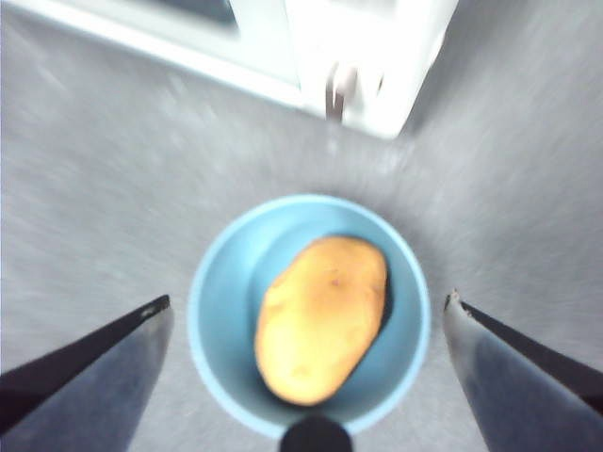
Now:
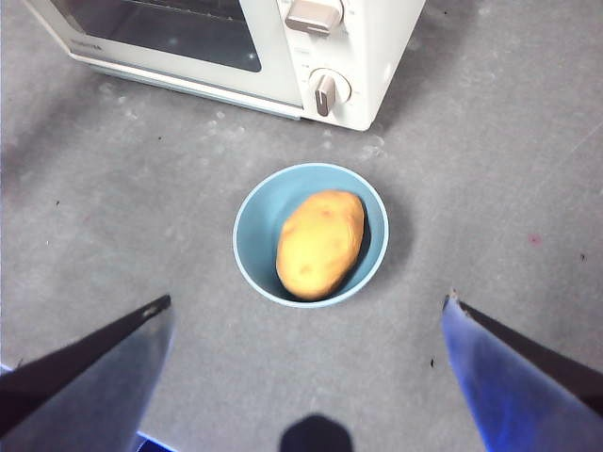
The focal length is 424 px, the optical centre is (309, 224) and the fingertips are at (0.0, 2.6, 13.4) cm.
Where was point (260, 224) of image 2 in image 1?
[232, 277]
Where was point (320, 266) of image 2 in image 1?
[324, 369]
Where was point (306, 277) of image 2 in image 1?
[301, 381]
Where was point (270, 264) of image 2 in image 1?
[246, 341]
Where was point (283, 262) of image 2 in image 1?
[266, 353]
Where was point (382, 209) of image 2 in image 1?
[416, 274]
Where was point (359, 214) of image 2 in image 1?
[381, 279]
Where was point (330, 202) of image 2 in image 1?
[340, 265]
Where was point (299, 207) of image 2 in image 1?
[292, 265]
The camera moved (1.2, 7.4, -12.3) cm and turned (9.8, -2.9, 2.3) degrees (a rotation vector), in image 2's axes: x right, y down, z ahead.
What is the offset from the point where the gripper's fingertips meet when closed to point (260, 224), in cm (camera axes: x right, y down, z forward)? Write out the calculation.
In image 1: (232, 277)
Lens distortion: small
Corrected for the turn = (232, 277) rotated by (-9.8, 2.9, -2.3) degrees = (255, 355)
Disparity in y = 355 − 224 = 131 px
Pixels from centre = 355 − 224 = 131 px
Depth = (focal length × move down − pixels from centre × move ahead) / disparity = (424 × 7.4 − 131 × (-12.3)) / 131 = (3137.6 − (-1611.3)) / 131 = 4748.9 / 131 = 36.3 cm
Right of the camera = (x − centre x) × depth / focal length = (260 − 309) × 36.3 / 424 = -4.2 cm
Down from the camera = (y − centre y) × depth / focal length = (224 − 224) × 36.3 / 424 = 0.0 cm
Offset = (right, down, depth) − fingertips = (-4.2, 0.0, 36.3) − (0.0, 2.6, 13.4) = (-4.2, -2.6, 22.9) cm
Between the fingers? no
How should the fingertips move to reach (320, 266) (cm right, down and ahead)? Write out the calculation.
In image 1: (324, 369)
Lens distortion: small
Corrected for the turn = (324, 369) rotated by (-9.8, 2.9, -2.3) degrees = (355, 455)
Disparity in y = 455 − 266 = 189 px
Pixels from centre = 455 − 224 = 231 px
Depth = (focal length × move down − pixels from centre × move ahead) / disparity = (424 × 7.4 − 231 × (-12.3)) / 189 = (3137.6 − (-2841.3)) / 189 = 5978.9 / 189 = 31.6 cm
Right of the camera = (x − centre x) × depth / focal length = (320 − 309) × 31.6 / 424 = 0.8 cm
Down from the camera = (y − centre y) × depth / focal length = (266 − 224) × 31.6 / 424 = 3.1 cm
Offset = (right, down, depth) − fingertips = (0.8, 3.1, 31.6) − (0.0, 2.6, 13.4) = (0.8, 0.5, 18.2) cm
Between the fingers? no
